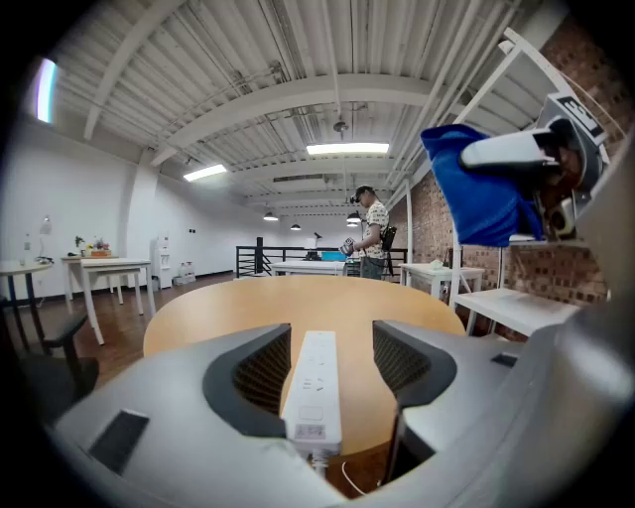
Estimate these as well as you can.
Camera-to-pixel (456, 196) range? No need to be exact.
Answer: 0.1 m.
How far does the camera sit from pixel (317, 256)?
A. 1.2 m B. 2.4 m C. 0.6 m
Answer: B
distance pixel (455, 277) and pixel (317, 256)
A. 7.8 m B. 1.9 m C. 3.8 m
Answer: B
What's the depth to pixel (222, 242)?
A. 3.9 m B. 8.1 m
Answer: A
